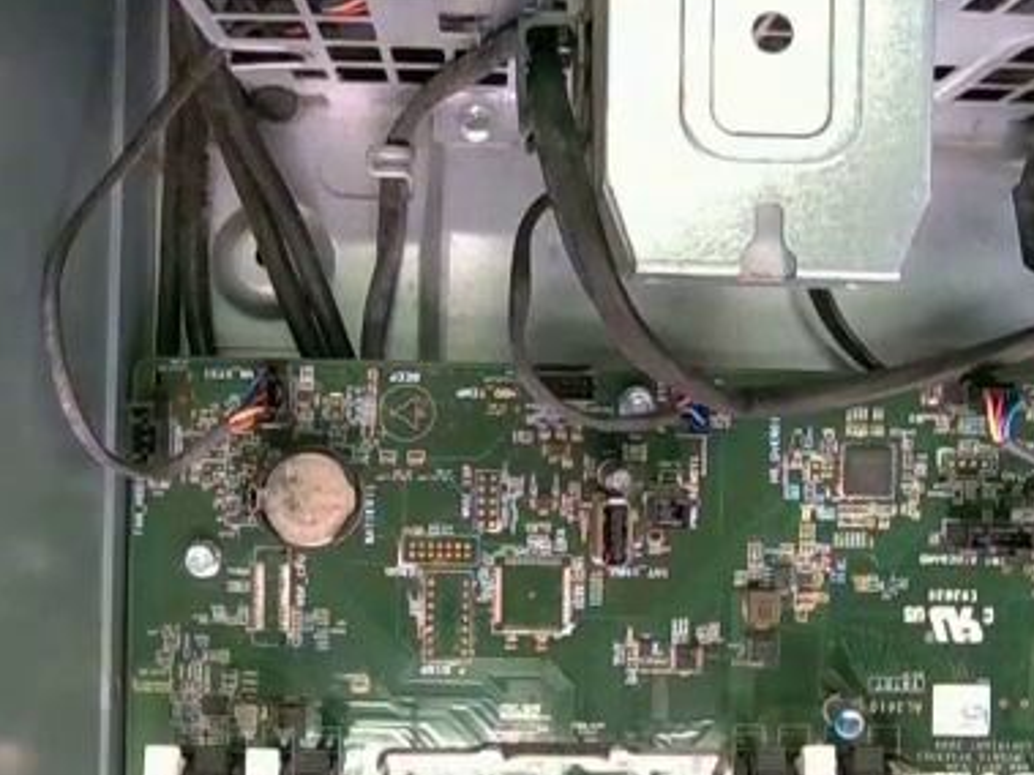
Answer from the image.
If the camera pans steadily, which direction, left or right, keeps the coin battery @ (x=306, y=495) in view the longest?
Left.

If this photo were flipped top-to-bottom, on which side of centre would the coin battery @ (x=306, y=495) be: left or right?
Left.

